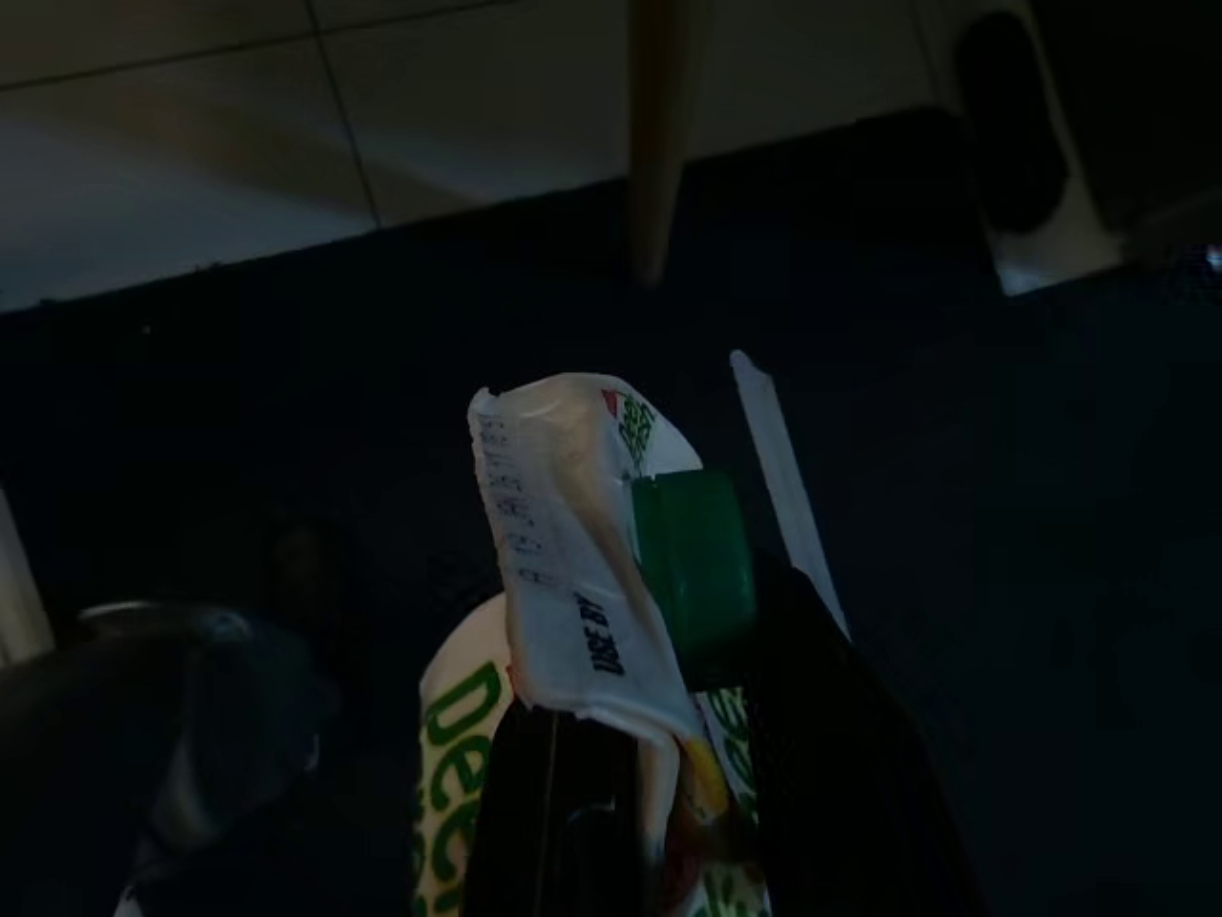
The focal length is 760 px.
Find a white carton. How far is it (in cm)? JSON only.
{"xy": [569, 554], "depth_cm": 7.8}
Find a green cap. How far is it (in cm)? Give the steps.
Position in the image: (686, 554)
Endpoints: (647, 587), (751, 563)
Size in the image = √((751 − 647)² + (587 − 563)²) = 107 px
Real size ≈ 1.2 cm
Depth = focal length × real size / size in the image = 760 × 1.2 / 107 = 8.5 cm
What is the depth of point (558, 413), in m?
0.10
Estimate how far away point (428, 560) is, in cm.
67.7
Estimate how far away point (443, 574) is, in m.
0.69
